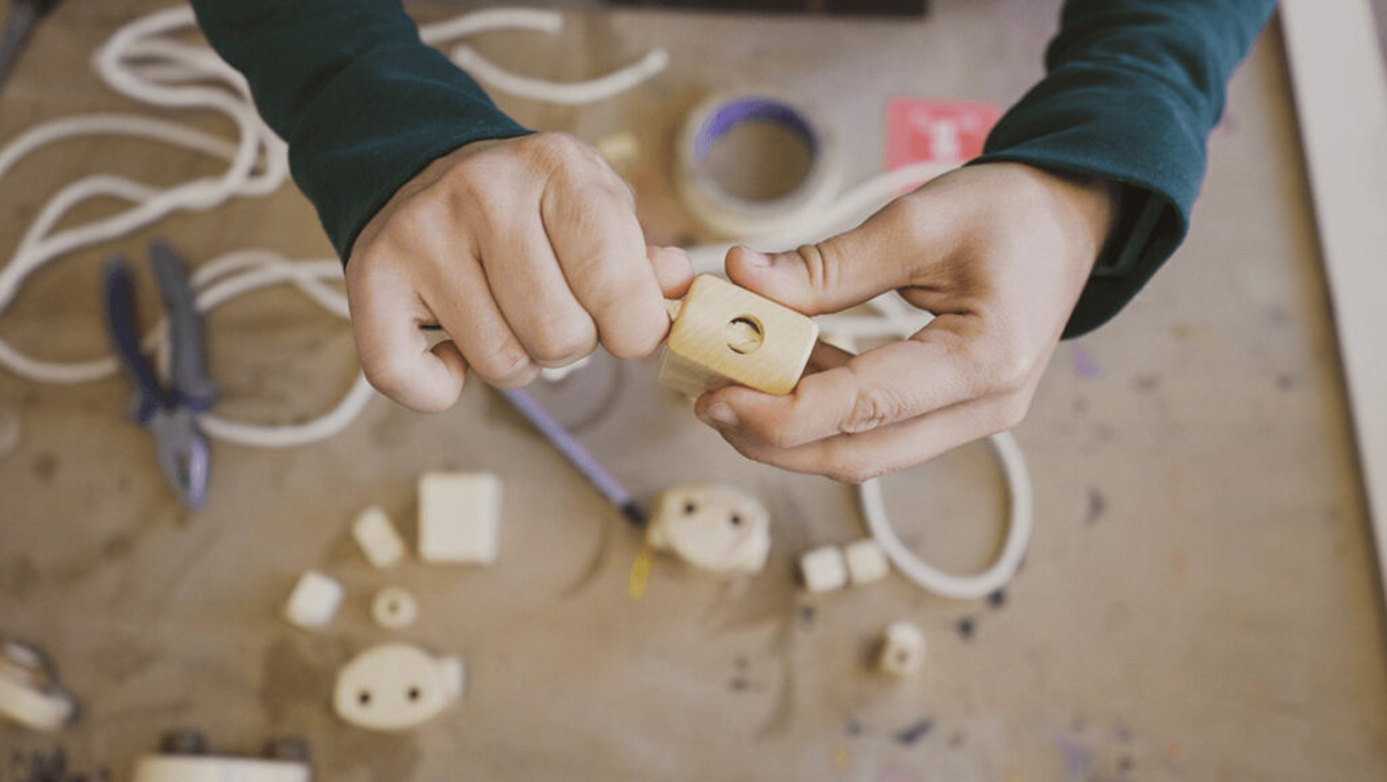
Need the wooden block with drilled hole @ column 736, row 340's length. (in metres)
0.050
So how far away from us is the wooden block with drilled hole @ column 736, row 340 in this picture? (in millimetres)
342
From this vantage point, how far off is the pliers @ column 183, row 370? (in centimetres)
52.2
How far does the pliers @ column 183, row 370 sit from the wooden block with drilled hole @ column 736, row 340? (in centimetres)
33.5
